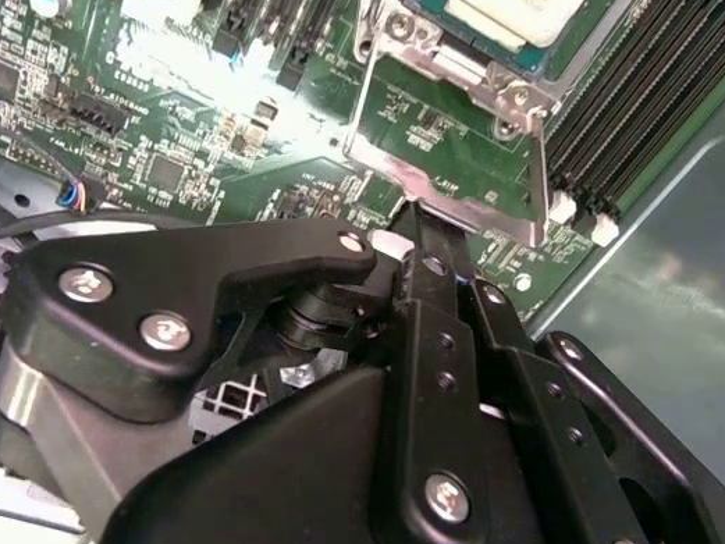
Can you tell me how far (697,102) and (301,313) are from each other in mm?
162

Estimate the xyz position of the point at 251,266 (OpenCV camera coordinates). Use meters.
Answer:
(-0.018, -0.001, 0.091)

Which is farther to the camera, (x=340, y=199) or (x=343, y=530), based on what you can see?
(x=340, y=199)

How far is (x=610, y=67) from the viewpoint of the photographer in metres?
0.176

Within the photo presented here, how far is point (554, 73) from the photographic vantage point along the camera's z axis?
178mm

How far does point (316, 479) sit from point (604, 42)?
17.0 centimetres

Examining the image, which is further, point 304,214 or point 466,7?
point 304,214

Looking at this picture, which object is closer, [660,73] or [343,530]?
[343,530]

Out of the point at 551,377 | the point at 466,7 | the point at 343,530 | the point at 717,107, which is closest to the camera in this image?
the point at 343,530

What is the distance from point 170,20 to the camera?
17.4 centimetres

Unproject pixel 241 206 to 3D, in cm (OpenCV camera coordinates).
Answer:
(-4.6, -2.5, 21.2)

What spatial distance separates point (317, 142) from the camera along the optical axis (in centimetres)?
19.7

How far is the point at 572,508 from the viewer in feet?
0.229

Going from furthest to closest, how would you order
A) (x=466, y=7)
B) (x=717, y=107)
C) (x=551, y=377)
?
(x=717, y=107) → (x=466, y=7) → (x=551, y=377)

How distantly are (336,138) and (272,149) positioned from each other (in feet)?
0.077

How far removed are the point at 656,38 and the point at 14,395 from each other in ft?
0.646

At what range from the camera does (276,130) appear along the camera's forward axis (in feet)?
0.637

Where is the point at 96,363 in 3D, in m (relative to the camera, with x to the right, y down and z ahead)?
(-0.031, 0.011, 0.066)

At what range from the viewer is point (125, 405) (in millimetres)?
68

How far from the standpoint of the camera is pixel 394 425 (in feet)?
0.239

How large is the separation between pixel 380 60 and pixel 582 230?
9.3cm

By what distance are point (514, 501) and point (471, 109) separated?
145 millimetres

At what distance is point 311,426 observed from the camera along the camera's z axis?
0.072 meters
